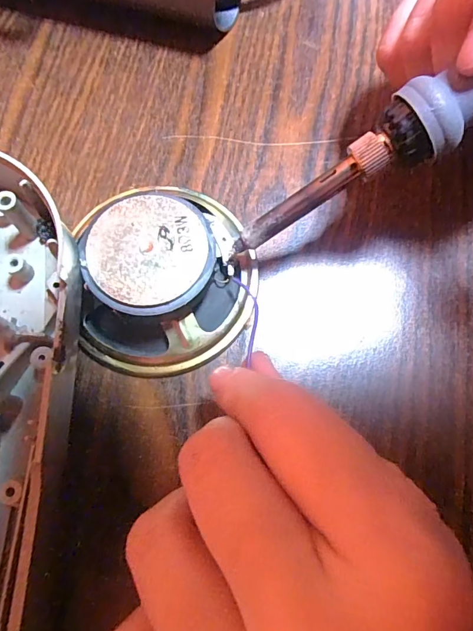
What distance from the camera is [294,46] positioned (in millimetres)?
196

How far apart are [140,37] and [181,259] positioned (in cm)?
12.6

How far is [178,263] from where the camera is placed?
135mm

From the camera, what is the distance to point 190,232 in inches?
5.41

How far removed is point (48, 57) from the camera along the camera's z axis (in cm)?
18.7

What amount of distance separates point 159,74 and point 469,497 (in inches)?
8.20

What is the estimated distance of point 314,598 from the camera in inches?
2.62

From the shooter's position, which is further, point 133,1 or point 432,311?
point 133,1

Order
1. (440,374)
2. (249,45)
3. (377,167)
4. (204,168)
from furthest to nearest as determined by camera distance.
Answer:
(249,45)
(204,168)
(440,374)
(377,167)

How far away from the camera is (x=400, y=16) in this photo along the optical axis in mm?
143

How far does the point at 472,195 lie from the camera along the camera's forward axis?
0.17 m

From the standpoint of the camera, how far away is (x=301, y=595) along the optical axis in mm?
68

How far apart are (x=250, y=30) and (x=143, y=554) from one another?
21.7cm

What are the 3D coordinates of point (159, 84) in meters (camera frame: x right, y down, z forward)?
(-0.034, -0.103, 0.185)

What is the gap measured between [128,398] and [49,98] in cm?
13.7

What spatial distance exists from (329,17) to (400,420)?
0.19m

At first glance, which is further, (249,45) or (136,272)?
(249,45)

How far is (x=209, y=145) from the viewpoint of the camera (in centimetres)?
17.6

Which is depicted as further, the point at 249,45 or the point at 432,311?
the point at 249,45

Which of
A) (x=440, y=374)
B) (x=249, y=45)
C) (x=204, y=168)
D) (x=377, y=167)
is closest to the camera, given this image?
(x=377, y=167)

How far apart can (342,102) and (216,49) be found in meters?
0.06

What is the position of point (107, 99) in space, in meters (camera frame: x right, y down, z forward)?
(-0.057, -0.095, 0.182)

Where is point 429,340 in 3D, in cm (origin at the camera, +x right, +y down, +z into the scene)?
(7.2, 0.9, 15.4)
